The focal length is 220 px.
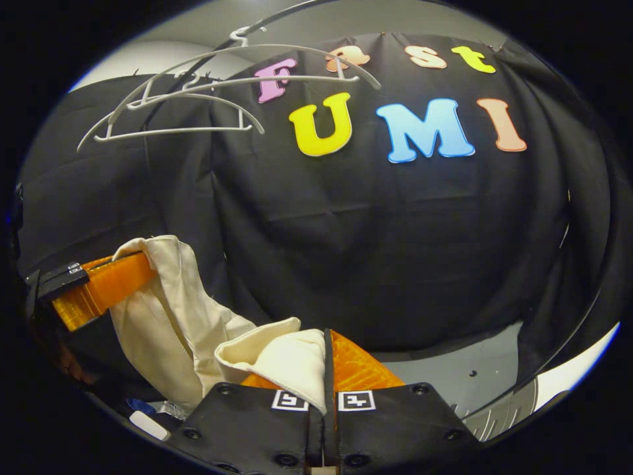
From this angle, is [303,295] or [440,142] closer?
[440,142]

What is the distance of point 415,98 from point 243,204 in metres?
0.920

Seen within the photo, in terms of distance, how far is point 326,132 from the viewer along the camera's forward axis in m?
0.767

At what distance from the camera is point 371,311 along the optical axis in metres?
0.810

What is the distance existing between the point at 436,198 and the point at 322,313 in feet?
2.318

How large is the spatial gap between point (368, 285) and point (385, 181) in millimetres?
456

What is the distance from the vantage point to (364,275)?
0.793 m

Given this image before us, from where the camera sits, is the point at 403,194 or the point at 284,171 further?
the point at 284,171

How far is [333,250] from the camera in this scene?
32.06 inches

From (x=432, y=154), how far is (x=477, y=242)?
40.9 centimetres

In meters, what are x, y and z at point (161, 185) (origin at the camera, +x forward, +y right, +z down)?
(0.737, -0.697, -0.271)

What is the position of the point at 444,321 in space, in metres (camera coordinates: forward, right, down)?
(0.739, 0.561, 0.419)

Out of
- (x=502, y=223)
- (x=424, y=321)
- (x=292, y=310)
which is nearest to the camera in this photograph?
(x=502, y=223)

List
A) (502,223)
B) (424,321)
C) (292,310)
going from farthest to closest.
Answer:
(292,310), (424,321), (502,223)

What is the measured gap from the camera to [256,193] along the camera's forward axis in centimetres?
89.0

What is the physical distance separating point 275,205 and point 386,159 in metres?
0.487

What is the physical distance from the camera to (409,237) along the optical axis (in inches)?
28.16

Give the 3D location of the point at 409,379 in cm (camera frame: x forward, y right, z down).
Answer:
(69.3, 42.4, 73.7)

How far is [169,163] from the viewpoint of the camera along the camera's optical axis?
0.764 metres

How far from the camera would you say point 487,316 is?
0.696 meters

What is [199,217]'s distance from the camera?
0.903 metres

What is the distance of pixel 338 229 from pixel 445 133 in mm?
609

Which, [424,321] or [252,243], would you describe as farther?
[252,243]
